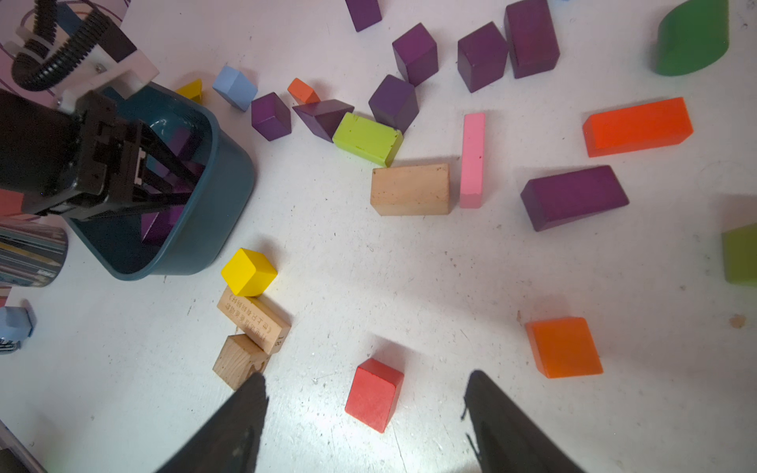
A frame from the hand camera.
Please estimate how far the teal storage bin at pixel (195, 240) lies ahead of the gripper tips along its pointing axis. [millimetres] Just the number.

160

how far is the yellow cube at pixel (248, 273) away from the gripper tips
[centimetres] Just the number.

17.9

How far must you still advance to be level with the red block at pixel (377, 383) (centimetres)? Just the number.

5.9

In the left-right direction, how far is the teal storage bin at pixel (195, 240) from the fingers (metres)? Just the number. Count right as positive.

-0.163

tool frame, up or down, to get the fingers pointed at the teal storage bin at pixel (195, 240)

down

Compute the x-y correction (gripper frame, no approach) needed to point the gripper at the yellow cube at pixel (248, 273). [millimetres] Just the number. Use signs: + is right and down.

[-107, 46]

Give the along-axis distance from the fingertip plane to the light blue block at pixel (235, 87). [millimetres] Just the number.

284

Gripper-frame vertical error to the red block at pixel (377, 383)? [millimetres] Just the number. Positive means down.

79

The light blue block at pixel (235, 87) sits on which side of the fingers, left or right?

left

